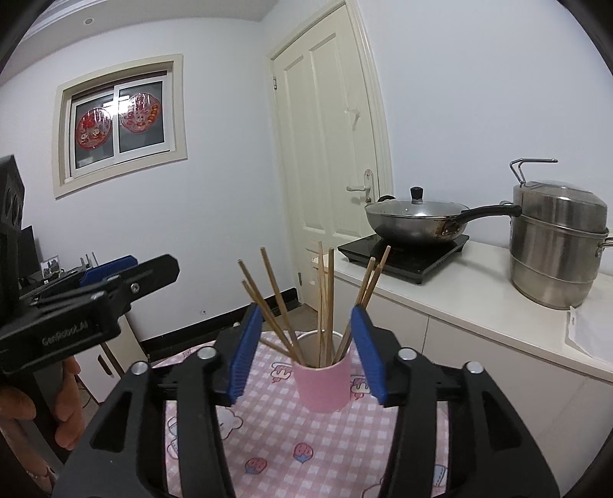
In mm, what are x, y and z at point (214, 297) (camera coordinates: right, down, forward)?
(-674, 352, 1652)

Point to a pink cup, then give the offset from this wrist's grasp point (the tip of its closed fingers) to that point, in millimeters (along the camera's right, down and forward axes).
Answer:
(323,385), offset (21, 136, 136)

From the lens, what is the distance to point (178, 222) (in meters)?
1.418

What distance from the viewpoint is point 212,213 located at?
5.027ft

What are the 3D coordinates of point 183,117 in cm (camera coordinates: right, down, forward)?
(-82.8, -89.4, 127.1)

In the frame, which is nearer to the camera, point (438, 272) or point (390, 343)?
point (390, 343)

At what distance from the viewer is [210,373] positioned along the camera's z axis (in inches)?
2.81

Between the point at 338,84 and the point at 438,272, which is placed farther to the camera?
the point at 338,84

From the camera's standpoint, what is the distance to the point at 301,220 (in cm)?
166.5

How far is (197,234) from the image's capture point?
150.3cm

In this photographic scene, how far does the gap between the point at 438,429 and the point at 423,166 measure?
86.4 cm

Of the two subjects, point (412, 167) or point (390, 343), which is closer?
point (390, 343)

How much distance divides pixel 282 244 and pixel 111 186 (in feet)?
4.488

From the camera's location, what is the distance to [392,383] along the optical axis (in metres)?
0.068

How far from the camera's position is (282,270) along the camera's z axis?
191.2 centimetres

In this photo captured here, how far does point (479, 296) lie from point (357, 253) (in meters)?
0.334

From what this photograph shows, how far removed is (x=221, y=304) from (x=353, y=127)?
1.483 m

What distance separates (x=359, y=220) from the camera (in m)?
1.188

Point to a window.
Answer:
(123, 115)

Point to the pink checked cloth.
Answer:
(291, 452)
